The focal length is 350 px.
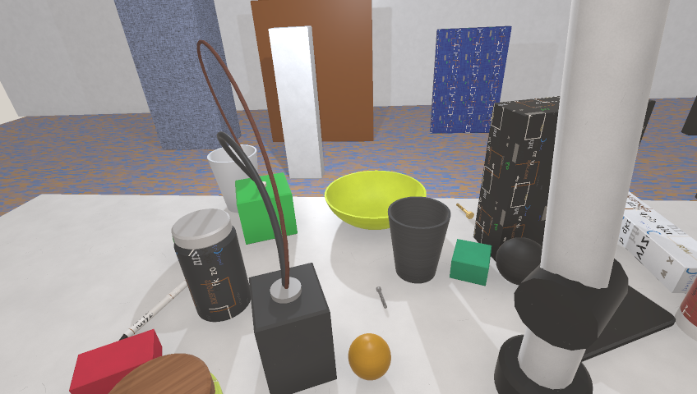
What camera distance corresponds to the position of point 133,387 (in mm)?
221

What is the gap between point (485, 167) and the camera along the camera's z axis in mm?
450

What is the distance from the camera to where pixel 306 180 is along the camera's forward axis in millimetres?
2306

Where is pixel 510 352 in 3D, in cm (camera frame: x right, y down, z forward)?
(14.1, 13.5, 30.1)

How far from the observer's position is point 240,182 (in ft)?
1.769

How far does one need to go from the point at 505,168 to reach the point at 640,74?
0.799 feet

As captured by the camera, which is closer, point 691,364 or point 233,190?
point 691,364

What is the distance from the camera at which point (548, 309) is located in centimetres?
23.5

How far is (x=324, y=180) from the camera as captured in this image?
2305 millimetres

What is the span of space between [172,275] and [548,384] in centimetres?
44.0

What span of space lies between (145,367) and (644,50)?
13.43 inches

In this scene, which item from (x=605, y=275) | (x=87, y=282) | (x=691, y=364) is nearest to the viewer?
(x=605, y=275)

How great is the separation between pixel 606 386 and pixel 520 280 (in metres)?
0.119

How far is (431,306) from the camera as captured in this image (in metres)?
0.396

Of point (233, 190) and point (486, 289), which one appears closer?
point (486, 289)

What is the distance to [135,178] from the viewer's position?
2.476m

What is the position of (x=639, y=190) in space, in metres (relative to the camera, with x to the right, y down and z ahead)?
(1.674, -0.040, 1.992)
